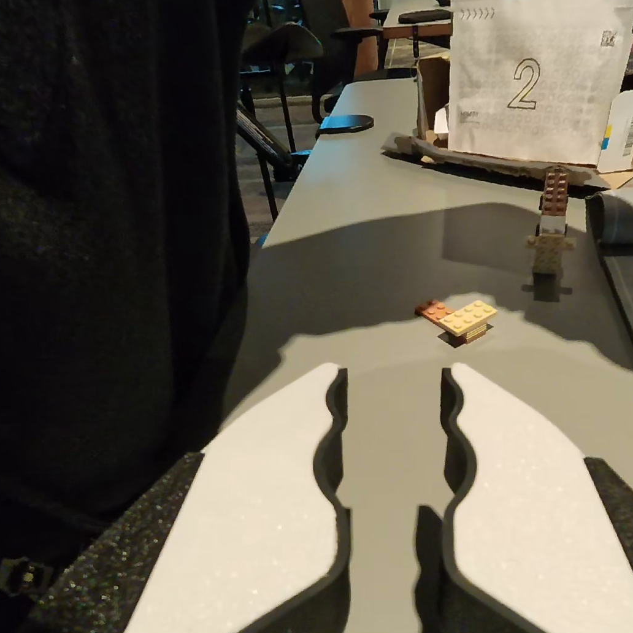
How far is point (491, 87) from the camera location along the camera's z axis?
50.1 cm

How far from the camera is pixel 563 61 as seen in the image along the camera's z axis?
451 mm

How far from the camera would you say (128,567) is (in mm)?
71

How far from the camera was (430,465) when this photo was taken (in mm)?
211

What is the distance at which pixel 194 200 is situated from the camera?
23.8 cm

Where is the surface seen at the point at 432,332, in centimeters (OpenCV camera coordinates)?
(7.2, 1.1, 29.7)

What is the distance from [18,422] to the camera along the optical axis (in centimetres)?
15.7

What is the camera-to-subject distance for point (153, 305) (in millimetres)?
209

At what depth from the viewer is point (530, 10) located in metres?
0.46

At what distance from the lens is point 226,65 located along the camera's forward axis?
0.25 meters

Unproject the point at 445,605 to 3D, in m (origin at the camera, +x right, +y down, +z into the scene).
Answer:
(0.019, 0.044, 0.066)
